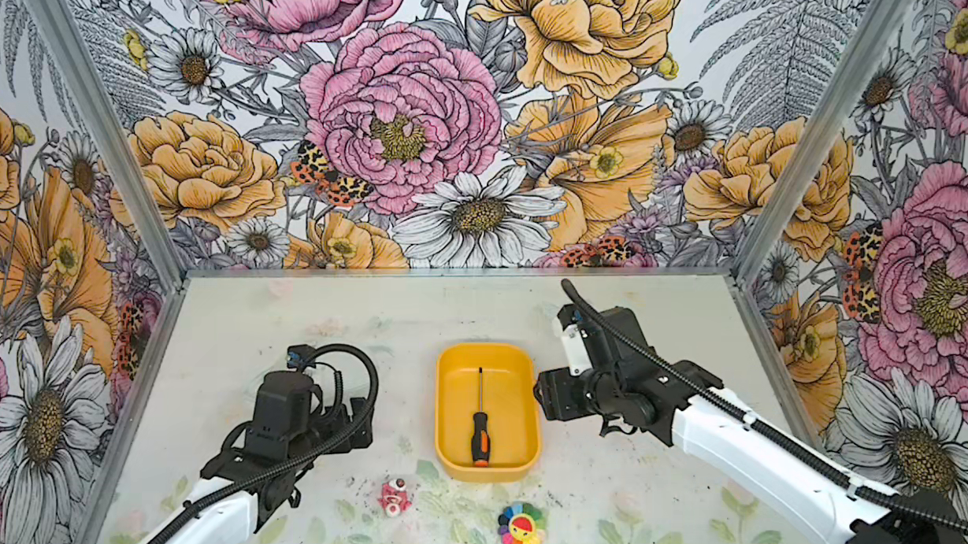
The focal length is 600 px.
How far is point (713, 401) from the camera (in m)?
0.56
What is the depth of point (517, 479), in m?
0.94
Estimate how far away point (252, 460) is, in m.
0.63
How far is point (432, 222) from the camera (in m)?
1.18
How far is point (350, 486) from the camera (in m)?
0.94
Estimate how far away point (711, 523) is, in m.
0.90
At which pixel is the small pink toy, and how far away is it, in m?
(394, 500), 0.880 m
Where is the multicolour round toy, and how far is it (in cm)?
(521, 525), 88.0 cm
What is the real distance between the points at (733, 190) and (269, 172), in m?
0.87
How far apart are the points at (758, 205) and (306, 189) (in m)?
0.87
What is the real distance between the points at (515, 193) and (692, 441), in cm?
67.0
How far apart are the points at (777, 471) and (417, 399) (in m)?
0.62
